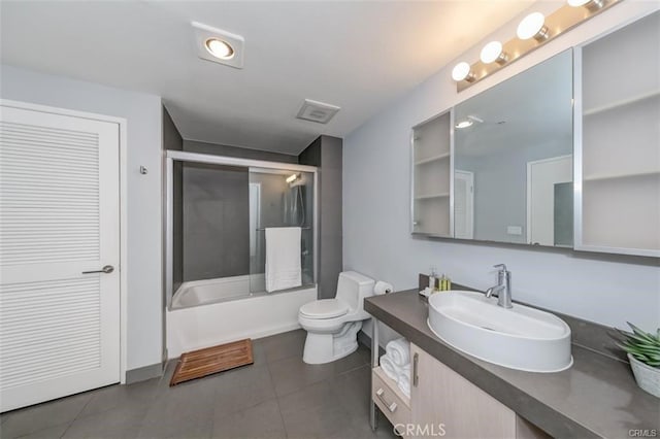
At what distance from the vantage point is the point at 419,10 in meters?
1.07

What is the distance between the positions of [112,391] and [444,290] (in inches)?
96.1

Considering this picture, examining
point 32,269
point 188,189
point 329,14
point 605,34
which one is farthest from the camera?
point 188,189

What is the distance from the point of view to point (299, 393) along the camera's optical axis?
1.60 metres

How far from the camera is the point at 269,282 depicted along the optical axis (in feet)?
8.07

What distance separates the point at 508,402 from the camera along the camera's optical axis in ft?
2.21

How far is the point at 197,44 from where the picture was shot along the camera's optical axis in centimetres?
125

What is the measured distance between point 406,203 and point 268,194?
1599 mm

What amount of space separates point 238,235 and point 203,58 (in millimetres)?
2161

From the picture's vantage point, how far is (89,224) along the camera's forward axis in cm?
163

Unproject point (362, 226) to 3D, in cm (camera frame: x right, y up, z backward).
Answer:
(34, -7, -232)

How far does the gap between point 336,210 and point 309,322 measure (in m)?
1.29

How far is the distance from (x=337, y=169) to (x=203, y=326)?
2163 millimetres

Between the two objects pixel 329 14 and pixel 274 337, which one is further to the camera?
pixel 274 337

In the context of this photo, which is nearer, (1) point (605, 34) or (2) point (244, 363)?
(1) point (605, 34)

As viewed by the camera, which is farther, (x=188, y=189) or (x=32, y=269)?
(x=188, y=189)

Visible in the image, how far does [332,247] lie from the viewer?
2.68 meters

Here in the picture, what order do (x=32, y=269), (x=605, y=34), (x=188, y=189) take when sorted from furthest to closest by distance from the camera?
1. (x=188, y=189)
2. (x=32, y=269)
3. (x=605, y=34)

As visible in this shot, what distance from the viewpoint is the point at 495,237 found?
1.18 meters

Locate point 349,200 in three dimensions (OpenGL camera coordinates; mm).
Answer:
(219, 219, -2572)

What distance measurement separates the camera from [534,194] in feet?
3.41

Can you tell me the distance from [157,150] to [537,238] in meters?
2.54

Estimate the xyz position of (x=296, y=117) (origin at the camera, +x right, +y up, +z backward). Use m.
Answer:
(-0.33, 0.99, -2.17)
